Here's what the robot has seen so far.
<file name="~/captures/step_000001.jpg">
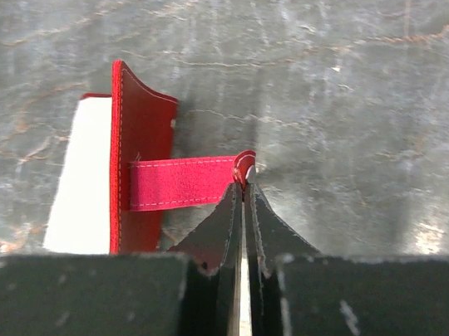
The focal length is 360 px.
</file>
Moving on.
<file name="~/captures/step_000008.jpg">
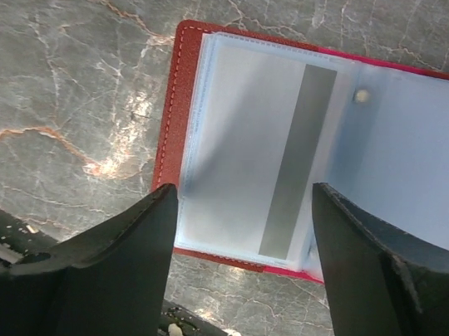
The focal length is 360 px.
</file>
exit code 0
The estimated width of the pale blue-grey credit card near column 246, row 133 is 61 millimetres.
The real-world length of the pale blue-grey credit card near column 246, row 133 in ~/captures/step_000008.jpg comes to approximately 97 millimetres.
